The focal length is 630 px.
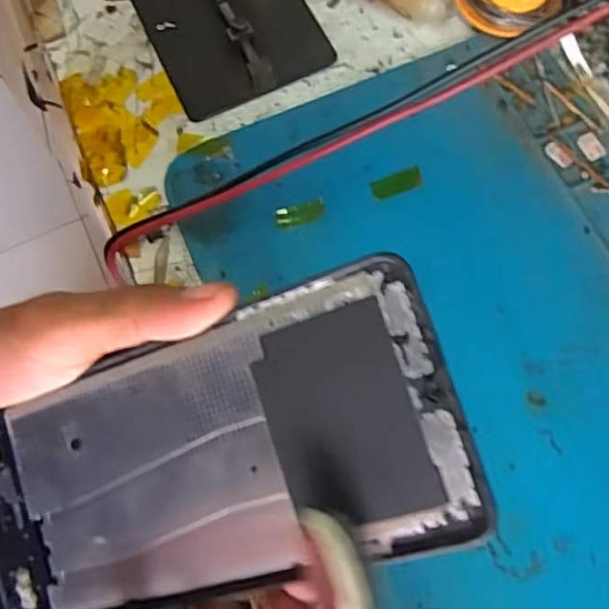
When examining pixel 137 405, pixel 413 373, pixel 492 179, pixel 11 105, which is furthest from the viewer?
pixel 11 105

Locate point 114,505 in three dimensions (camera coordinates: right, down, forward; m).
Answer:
(-0.057, 0.060, 0.187)

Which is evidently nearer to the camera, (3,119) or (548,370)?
(548,370)

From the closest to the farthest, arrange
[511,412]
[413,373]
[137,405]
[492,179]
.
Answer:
[413,373]
[137,405]
[511,412]
[492,179]

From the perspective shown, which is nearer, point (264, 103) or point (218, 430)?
point (218, 430)

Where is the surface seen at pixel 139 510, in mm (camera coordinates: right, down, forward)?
(-48, 60, 184)

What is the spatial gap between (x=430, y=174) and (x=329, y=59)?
8.0cm

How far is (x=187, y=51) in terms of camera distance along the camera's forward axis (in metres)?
0.312

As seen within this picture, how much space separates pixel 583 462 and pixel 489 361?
5.2 cm

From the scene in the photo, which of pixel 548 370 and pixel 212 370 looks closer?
pixel 212 370

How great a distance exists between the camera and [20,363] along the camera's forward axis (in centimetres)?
17.9

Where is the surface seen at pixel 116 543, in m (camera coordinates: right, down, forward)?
(-0.056, 0.071, 0.186)

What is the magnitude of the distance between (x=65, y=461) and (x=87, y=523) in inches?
0.80

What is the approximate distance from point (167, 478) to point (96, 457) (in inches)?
1.01

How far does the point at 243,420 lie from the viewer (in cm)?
17.2

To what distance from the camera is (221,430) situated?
0.174 m

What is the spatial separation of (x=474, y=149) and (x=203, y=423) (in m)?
0.191

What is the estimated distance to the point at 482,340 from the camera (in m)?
0.264

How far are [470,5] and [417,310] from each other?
222mm

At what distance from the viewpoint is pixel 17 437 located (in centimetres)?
20.1

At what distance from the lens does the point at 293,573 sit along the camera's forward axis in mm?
165

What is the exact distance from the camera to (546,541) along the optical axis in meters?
0.241

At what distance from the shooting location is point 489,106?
0.299 meters
